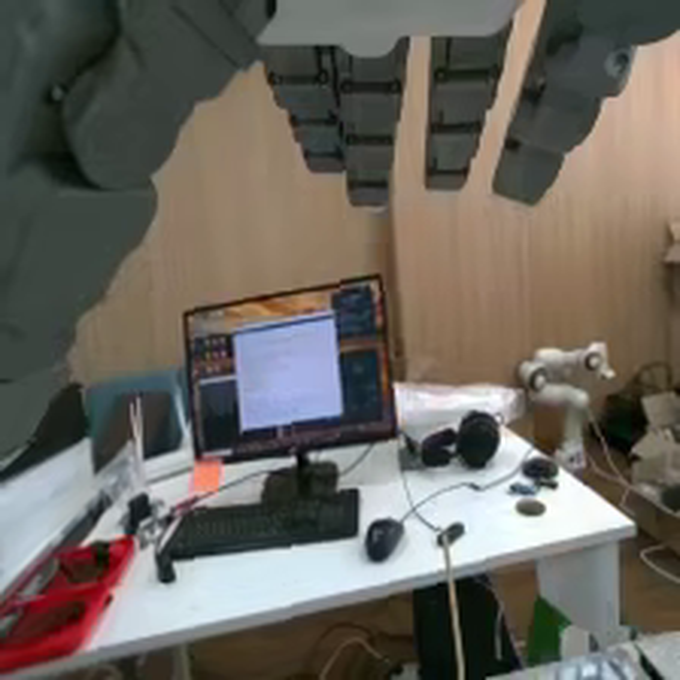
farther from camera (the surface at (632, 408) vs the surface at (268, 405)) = surface at (632, 408)
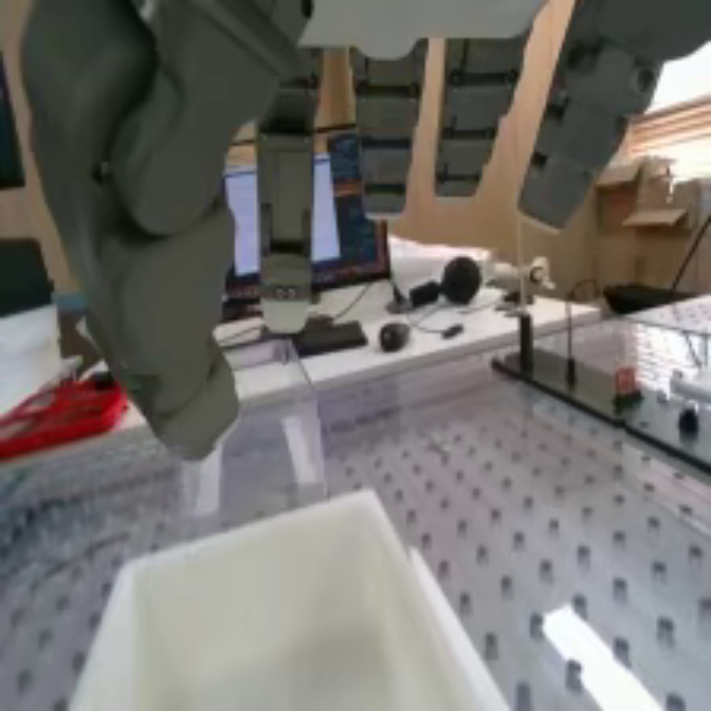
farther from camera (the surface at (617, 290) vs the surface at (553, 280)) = surface at (553, 280)
